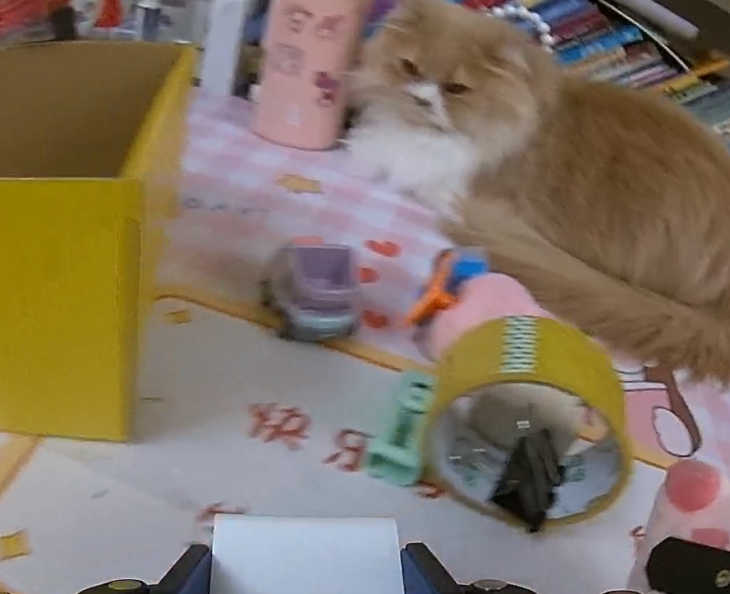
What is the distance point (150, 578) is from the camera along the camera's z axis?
190 millimetres

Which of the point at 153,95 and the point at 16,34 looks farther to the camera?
the point at 16,34

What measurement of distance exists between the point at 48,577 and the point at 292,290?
0.181 m

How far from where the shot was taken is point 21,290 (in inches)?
7.22

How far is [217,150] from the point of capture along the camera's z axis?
51.2cm

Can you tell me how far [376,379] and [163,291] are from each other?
126 mm

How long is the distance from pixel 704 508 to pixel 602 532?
9.3cm

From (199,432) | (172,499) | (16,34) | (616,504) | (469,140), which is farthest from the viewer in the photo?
(16,34)

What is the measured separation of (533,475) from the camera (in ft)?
0.831

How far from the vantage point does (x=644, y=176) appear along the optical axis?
431mm

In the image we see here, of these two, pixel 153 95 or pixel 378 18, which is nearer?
pixel 153 95

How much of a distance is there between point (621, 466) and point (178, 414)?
0.631ft

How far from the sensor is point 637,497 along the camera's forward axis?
295 millimetres

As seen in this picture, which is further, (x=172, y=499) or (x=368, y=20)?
(x=368, y=20)

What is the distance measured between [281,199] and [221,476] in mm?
267

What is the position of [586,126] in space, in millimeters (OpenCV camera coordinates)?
(182, -146, 471)

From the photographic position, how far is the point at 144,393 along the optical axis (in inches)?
10.33

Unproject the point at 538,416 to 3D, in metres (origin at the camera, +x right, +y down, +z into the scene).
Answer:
(0.082, 0.054, 0.276)

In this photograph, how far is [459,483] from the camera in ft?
0.848

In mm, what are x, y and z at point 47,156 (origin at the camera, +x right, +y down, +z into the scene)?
(-201, -99, 354)

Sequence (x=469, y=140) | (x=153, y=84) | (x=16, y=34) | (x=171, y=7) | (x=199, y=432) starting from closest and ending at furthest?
(x=199, y=432) → (x=153, y=84) → (x=469, y=140) → (x=16, y=34) → (x=171, y=7)

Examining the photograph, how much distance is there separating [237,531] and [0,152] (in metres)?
0.333

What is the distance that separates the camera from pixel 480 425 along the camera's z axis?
0.276 m
